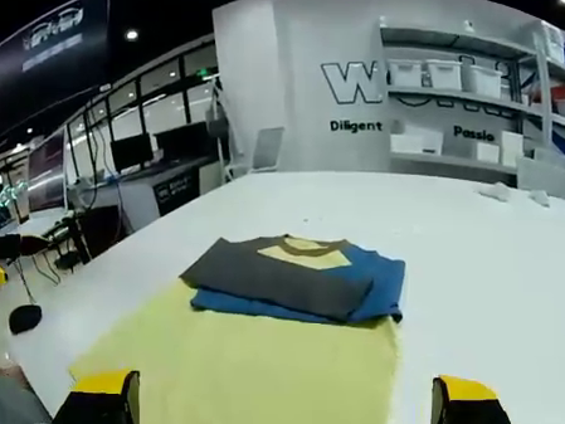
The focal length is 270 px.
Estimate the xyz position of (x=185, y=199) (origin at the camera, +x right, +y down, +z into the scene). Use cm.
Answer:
(-92.9, -14.2, 245.5)

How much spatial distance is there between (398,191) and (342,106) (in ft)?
6.74

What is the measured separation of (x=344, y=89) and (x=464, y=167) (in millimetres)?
1422

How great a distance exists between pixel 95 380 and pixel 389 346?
0.873 ft

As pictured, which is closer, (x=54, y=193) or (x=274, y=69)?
(x=54, y=193)

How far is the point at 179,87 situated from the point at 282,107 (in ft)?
6.86

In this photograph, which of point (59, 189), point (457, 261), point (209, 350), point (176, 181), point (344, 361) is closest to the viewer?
point (344, 361)

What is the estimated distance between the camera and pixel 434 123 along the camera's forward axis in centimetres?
225.5

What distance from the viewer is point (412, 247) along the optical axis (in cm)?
44.6

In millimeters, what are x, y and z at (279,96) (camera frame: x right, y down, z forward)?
(-18, -1152, 2457)

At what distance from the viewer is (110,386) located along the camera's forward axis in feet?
0.22

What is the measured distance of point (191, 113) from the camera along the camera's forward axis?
3632 millimetres

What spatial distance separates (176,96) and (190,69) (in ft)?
1.57

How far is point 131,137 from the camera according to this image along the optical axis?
2621 millimetres

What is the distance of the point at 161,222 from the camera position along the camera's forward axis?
0.75 metres

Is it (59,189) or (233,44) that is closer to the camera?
(59,189)

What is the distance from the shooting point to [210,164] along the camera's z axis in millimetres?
2680

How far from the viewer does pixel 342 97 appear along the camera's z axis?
2.52 meters

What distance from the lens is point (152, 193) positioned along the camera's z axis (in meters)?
2.10

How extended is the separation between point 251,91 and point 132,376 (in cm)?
278.8

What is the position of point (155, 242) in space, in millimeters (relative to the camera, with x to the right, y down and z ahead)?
(-313, 66, 600)

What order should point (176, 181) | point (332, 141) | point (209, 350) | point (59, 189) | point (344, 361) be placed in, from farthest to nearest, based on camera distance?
point (332, 141)
point (176, 181)
point (59, 189)
point (209, 350)
point (344, 361)

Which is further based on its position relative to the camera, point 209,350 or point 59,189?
point 59,189
